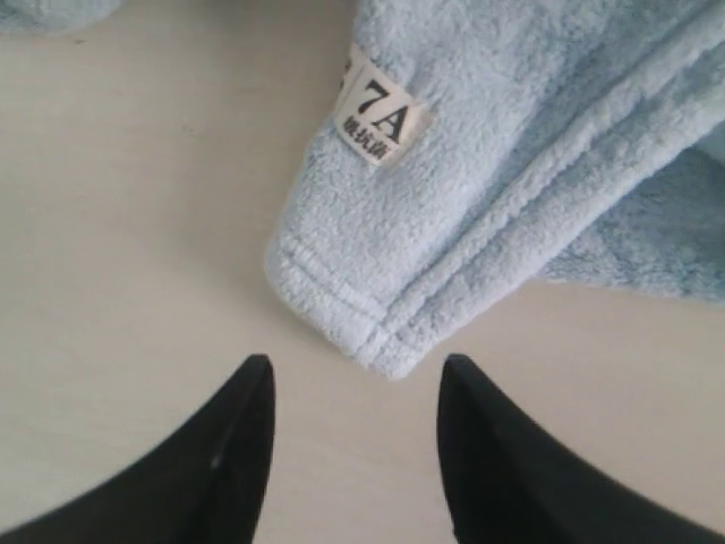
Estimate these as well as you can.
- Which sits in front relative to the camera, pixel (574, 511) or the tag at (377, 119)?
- pixel (574, 511)
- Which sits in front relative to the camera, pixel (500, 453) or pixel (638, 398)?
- pixel (500, 453)
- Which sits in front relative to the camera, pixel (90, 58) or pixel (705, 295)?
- pixel (705, 295)
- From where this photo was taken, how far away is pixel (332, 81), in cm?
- 17.6 cm
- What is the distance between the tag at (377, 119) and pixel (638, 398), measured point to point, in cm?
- 11.4 cm
